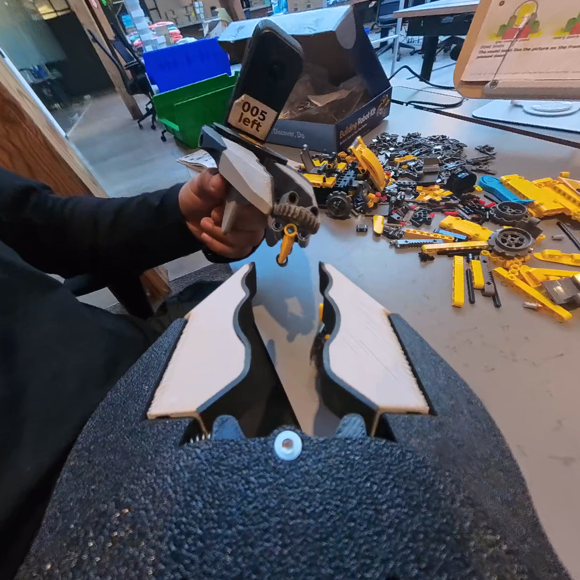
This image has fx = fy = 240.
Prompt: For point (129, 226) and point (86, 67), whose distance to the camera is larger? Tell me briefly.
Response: Farther: point (86, 67)

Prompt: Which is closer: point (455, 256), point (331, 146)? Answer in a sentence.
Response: It's point (455, 256).

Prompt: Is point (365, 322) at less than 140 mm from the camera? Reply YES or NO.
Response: YES.

